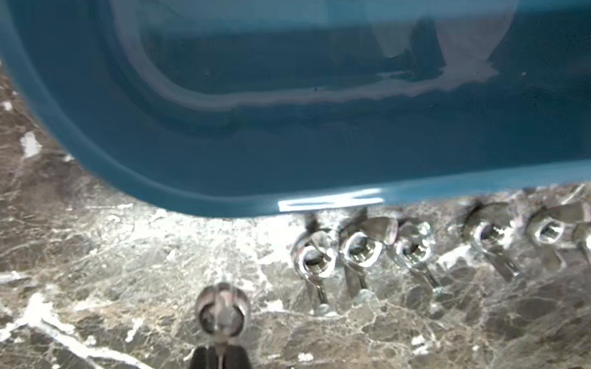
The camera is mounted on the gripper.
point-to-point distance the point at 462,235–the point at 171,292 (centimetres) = 15
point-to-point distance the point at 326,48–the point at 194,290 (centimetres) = 12
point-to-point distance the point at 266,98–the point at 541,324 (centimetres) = 21
